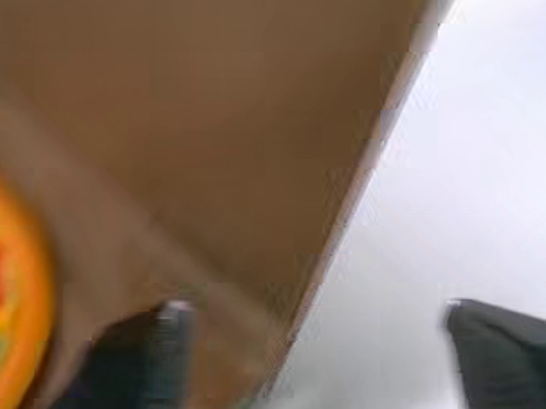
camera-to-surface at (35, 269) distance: 232 millimeters
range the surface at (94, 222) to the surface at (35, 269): 29 millimeters
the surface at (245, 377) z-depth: 217 millimeters
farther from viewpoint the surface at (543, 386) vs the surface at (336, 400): the surface at (336, 400)
